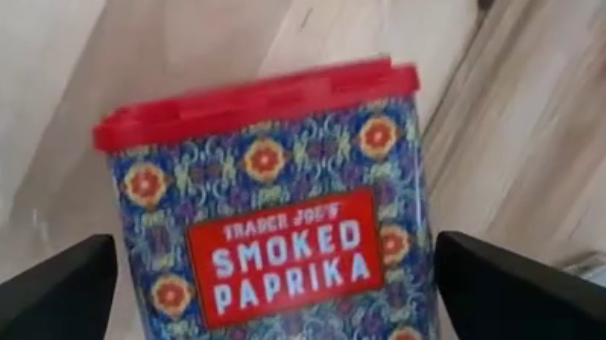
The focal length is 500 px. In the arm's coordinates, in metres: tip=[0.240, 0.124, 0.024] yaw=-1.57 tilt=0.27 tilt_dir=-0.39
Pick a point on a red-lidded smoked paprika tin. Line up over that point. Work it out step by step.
Red-lidded smoked paprika tin: at (277, 284)
Spot straight below the gripper: (278, 262)
Offset right in the picture ~ -0.004 m
Offset up in the picture ~ 0.000 m
Picture right, in the arm's axes = (cos(yaw), sin(yaw)) = (cos(-1.57), sin(-1.57)) = (0.001, -1.000)
Picture up, in the arm's axes = (-sin(yaw), cos(yaw)) = (1.000, 0.001)
Move = offset right * picture right + offset up * picture up = -0.004 * (0.001, -1.000) + 0.000 * (1.000, 0.001) = (0.000, 0.004) m
New position = tip + move = (0.240, 0.124) + (0.000, 0.004) = (0.240, 0.128) m
Length of the move = sqrt(0.000**2 + 0.004**2) = 0.004 m
Lined up already (within 0.02 m)? 0.004 < 0.02, so yes
